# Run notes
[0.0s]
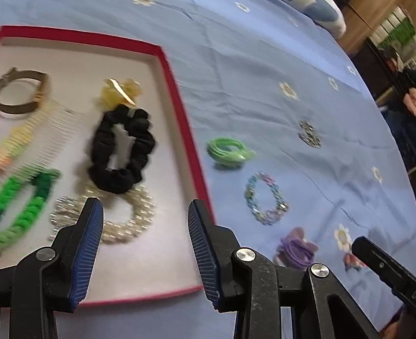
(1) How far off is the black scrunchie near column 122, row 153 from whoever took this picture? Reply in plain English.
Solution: Its depth is about 21.0 cm.
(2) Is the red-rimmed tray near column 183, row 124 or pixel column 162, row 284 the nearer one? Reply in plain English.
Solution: The nearer one is pixel column 162, row 284.
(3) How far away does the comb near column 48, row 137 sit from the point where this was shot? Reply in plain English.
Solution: It's roughly 19.8 cm from the lens.
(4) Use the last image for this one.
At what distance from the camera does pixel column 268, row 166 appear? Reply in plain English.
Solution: Approximately 34.1 cm.
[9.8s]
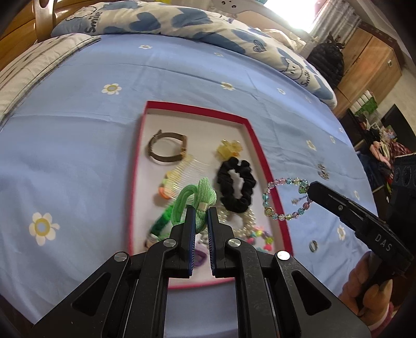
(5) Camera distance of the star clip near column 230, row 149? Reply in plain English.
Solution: I'd say 26.1 cm.
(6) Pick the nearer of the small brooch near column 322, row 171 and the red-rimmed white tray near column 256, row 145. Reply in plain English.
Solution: The red-rimmed white tray is closer to the camera.
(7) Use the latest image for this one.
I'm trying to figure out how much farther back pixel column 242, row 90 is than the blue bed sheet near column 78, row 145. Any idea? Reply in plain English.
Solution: Close to 24.8 cm.
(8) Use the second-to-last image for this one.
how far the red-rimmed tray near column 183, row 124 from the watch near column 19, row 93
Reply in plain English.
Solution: Looks like 17.4 cm.
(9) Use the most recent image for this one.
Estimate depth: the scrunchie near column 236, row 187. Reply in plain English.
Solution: I'd say 22.3 cm.
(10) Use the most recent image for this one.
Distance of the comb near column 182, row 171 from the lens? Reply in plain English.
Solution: Looks like 23.1 cm.
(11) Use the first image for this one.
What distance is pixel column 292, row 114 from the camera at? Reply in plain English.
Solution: Around 45.2 cm.
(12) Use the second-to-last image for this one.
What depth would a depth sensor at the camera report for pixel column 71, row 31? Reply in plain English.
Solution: 24.2 cm from the camera.
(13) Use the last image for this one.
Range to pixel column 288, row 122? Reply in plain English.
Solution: Somewhere near 44.1 cm.
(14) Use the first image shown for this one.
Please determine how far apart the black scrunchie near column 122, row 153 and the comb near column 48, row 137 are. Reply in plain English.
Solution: It's about 7.1 cm.
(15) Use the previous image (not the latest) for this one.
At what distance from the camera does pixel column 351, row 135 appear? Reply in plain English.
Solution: Approximately 57.4 cm.
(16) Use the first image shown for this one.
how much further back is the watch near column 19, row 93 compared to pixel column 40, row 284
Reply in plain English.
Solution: Roughly 14.0 cm.
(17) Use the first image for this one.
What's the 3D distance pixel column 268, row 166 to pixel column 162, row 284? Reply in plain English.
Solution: roughly 20.9 cm
